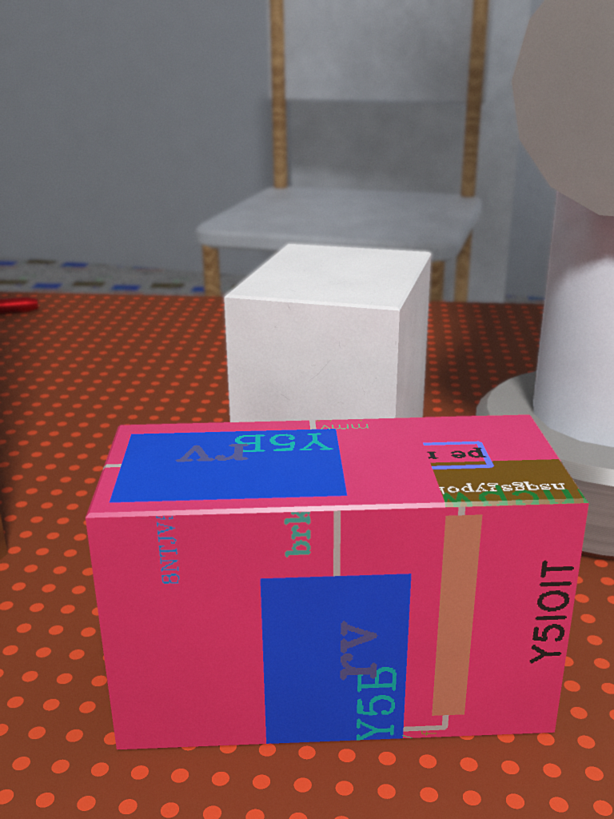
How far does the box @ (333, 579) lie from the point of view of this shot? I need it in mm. 202
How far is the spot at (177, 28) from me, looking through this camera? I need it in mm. 2581
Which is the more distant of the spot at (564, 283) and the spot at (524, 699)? spot at (564, 283)
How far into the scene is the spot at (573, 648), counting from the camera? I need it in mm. 257
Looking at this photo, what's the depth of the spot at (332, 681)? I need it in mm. 215
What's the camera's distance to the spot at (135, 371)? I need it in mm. 461
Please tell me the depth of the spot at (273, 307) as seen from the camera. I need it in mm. 270
